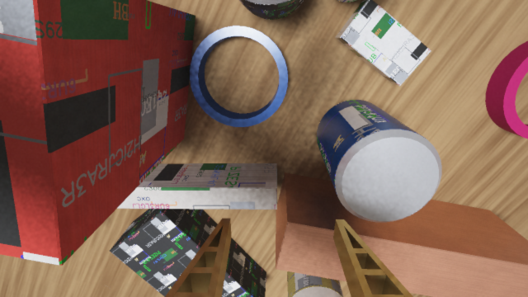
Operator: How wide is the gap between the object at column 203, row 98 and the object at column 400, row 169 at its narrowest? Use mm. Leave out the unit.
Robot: 47
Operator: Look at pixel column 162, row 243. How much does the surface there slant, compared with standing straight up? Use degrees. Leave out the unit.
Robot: 90
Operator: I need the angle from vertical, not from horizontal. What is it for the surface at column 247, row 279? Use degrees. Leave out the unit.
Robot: 0
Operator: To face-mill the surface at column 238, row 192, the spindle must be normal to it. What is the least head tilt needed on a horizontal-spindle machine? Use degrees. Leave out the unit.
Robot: 88
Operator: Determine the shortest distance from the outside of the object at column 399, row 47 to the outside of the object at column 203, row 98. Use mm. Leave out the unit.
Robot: 51
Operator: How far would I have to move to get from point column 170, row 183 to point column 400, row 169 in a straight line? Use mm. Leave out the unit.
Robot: 204
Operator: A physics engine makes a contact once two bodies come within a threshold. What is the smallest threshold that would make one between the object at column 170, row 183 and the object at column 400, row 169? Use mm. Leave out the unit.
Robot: 49
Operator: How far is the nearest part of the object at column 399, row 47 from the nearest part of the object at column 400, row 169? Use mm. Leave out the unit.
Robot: 26
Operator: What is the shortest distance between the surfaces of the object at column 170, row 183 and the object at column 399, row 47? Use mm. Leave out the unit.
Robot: 138
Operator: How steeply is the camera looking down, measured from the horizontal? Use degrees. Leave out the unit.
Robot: 69
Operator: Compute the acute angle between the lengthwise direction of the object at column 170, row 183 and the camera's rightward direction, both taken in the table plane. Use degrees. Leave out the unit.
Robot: 1
